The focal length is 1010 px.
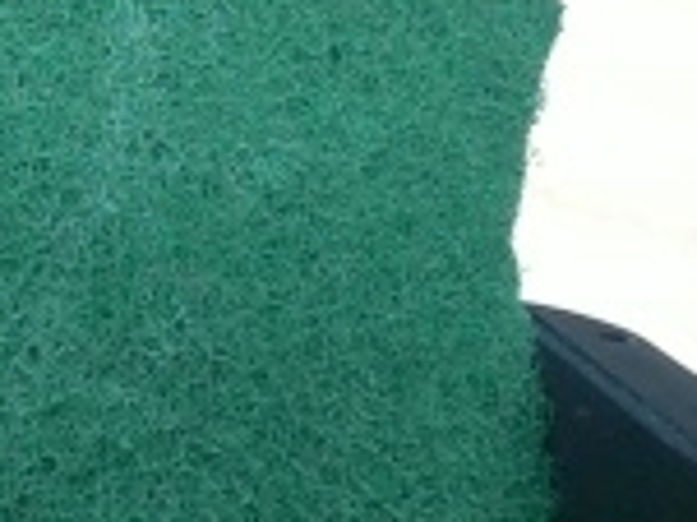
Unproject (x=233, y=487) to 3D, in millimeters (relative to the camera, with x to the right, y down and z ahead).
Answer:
(-9, 18, 79)

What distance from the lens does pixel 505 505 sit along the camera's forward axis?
0.086m

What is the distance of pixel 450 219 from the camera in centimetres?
8.8

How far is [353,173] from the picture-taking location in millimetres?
85

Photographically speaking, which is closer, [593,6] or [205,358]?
[205,358]

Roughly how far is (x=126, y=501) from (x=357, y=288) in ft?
0.083

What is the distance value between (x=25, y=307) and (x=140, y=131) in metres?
0.017

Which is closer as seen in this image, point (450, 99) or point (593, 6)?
point (450, 99)

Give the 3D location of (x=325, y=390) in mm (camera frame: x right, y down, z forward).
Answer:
(-2, 10, 82)

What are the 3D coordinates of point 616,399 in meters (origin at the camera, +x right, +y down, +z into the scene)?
(0.020, 0.011, 0.084)

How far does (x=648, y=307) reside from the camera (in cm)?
25.8

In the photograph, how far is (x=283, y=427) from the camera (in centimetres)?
8.0

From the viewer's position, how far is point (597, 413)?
0.281ft

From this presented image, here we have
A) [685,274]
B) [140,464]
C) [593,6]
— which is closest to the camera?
[140,464]

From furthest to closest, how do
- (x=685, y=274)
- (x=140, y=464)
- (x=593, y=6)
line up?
(x=593, y=6) → (x=685, y=274) → (x=140, y=464)

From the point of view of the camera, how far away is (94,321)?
7.9cm

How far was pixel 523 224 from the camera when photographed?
268 millimetres

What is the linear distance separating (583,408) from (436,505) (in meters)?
0.015

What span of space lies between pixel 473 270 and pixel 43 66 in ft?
0.131

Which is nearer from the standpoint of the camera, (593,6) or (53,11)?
(53,11)

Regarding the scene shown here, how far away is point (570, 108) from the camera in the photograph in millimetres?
296
